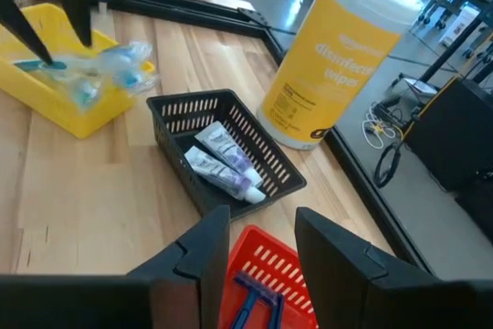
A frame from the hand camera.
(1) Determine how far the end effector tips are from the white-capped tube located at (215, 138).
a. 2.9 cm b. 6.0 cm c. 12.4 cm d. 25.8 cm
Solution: d
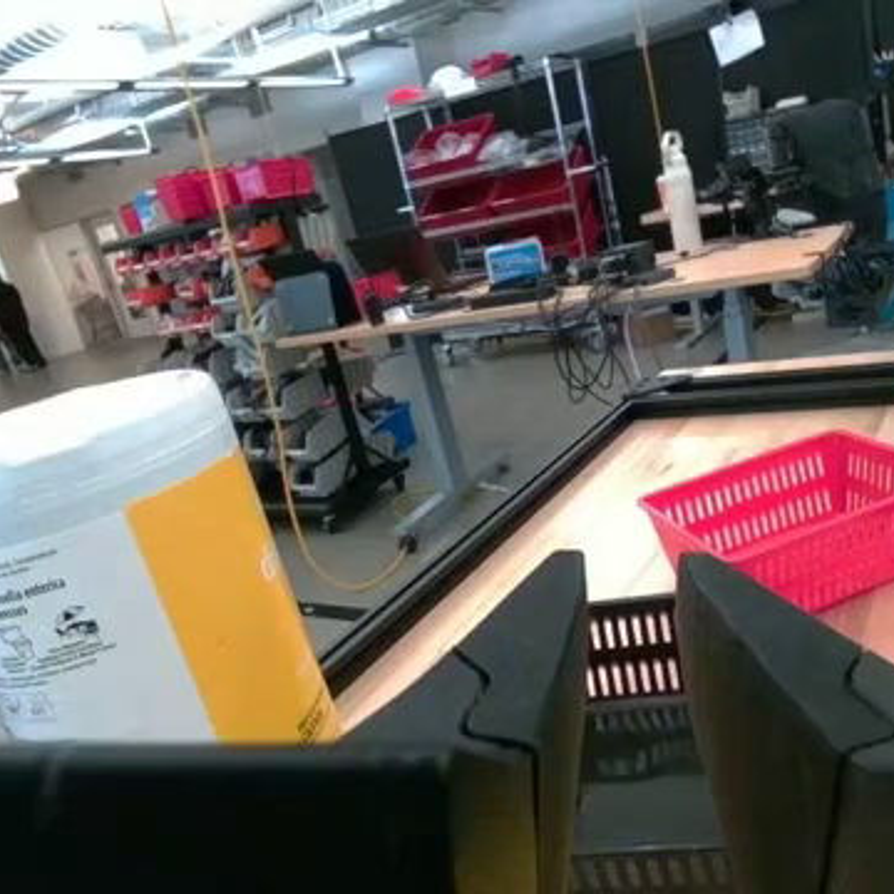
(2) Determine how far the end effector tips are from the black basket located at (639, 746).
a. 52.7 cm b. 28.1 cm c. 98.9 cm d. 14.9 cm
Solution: b
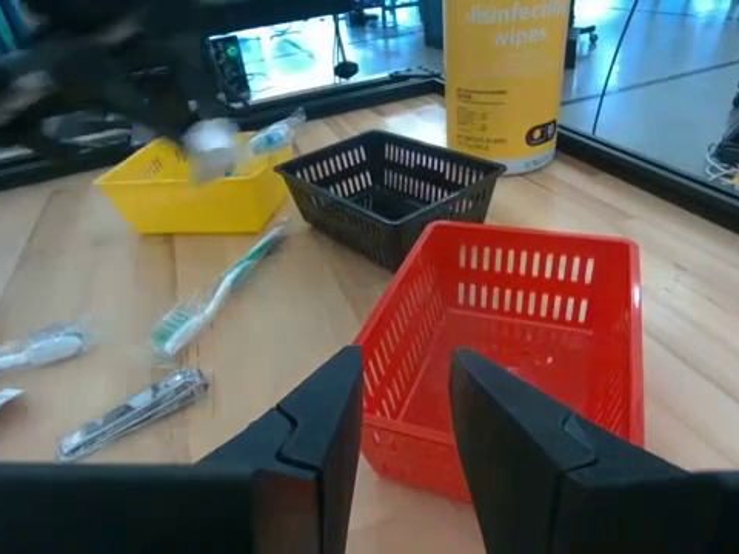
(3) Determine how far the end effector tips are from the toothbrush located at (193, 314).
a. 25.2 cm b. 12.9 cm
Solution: a
